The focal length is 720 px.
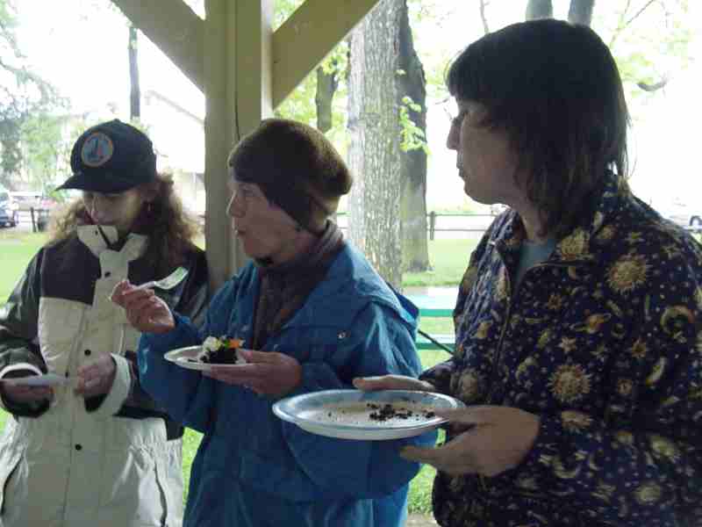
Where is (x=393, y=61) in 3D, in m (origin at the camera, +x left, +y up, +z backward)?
(-0.31, 1.45, -5.20)

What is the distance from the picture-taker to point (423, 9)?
7.85 meters

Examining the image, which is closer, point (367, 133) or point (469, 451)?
point (469, 451)

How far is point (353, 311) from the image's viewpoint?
5.21ft

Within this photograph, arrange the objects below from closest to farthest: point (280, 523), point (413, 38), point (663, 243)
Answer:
1. point (663, 243)
2. point (280, 523)
3. point (413, 38)

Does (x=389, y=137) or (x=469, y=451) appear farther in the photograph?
(x=389, y=137)

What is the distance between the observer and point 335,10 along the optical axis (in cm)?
205

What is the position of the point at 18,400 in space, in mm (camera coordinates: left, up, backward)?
(889, -365, -1933)

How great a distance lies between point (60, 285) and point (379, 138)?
3.44 m

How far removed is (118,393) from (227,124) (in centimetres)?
83

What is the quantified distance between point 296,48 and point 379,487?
4.29ft

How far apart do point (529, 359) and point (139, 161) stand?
141 cm

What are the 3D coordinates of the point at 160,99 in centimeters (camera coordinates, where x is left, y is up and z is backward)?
(118, 102, -448)

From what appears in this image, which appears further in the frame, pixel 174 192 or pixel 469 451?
pixel 174 192

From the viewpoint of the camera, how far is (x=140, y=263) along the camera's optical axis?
6.73 ft

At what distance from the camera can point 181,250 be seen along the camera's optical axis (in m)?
2.13

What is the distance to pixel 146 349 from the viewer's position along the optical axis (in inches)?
69.7

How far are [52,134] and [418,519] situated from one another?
289cm

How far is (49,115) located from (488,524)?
12.5 feet

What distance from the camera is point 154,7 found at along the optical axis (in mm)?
2123

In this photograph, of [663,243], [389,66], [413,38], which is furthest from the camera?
[413,38]

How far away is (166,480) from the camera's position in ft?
6.77

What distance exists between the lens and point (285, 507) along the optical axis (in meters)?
1.56
